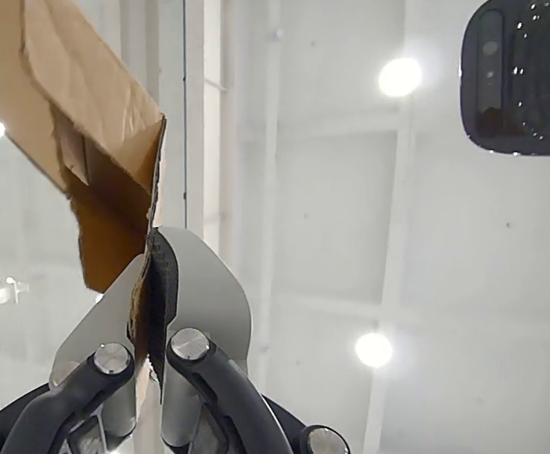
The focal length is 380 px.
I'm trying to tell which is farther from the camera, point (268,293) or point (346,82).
Point (268,293)
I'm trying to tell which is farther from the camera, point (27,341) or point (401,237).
Point (27,341)
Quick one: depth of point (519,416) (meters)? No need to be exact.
3.6 meters
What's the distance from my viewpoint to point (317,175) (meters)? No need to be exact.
3.4 meters
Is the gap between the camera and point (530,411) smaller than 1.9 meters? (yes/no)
No
